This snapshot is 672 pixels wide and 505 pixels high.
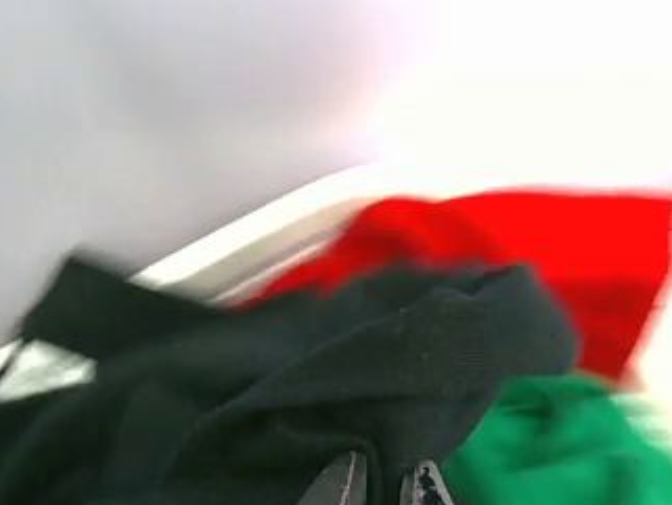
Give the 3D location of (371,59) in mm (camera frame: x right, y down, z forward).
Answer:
(12, -60, 263)

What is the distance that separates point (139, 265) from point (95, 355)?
0.066 metres

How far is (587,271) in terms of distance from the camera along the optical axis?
26.8 cm

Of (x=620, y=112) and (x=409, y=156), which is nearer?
(x=409, y=156)

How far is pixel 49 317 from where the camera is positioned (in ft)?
0.836

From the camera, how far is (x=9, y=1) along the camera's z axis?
19.6cm

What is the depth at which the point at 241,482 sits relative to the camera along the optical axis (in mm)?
161

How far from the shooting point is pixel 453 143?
0.327m

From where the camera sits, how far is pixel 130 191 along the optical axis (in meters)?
0.276

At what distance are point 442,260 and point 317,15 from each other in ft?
0.314

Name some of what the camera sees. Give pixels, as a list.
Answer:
- black t-shirt [229, 397]

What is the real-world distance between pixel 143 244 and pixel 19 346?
69 millimetres

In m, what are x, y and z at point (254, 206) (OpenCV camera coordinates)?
(-0.030, -0.016, 0.312)

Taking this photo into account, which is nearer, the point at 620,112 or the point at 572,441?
the point at 572,441

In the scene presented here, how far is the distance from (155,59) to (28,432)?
106 mm

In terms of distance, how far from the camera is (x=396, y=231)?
0.298 metres

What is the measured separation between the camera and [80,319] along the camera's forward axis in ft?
0.846

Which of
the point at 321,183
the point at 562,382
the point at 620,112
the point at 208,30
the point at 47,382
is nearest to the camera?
the point at 208,30
